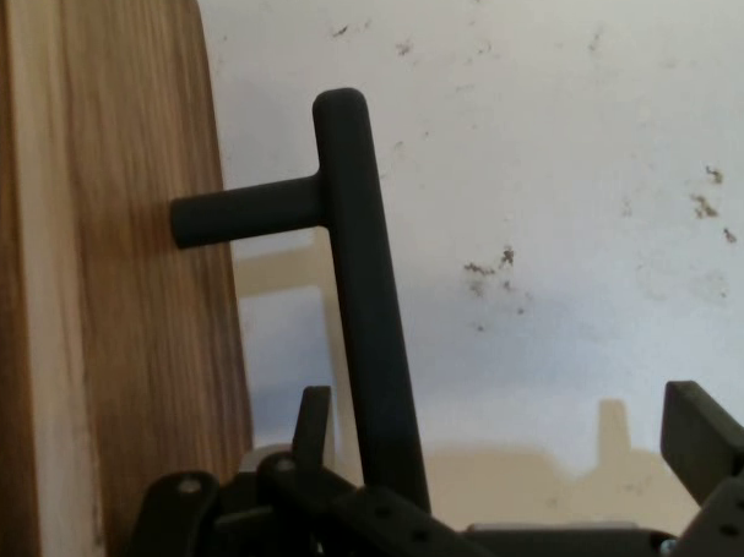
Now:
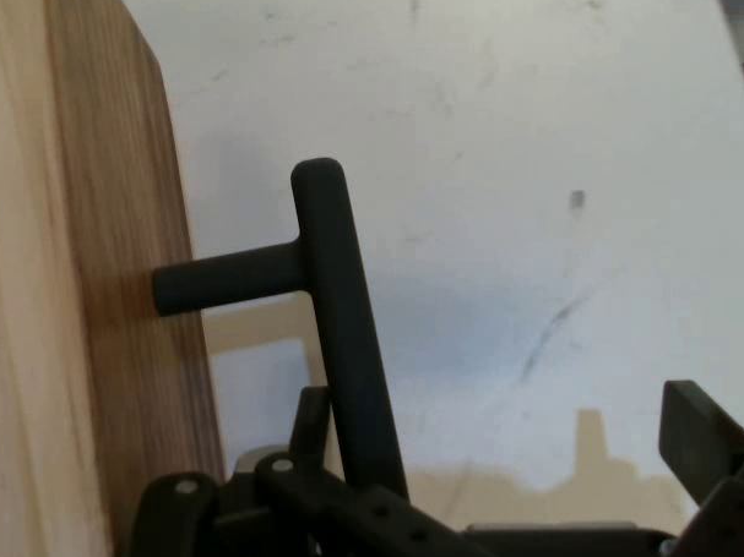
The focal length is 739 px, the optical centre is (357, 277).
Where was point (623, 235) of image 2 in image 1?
out of view
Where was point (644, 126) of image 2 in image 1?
out of view
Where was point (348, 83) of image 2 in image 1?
out of view
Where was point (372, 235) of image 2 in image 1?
out of view
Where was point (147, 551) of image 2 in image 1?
on the gripper
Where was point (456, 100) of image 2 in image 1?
out of view
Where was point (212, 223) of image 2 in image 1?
out of view
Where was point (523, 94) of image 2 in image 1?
out of view
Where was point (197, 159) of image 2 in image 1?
out of view
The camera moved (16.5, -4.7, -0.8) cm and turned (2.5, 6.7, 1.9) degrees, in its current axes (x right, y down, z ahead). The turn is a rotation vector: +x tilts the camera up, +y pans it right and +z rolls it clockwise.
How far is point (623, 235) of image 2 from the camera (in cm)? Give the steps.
Same point in image 1: out of view, so can't triangulate
Depth by eye ≈ 26.2 cm
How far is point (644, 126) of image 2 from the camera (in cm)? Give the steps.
Same point in image 1: out of view, so can't triangulate
Depth by eye ≈ 27.1 cm
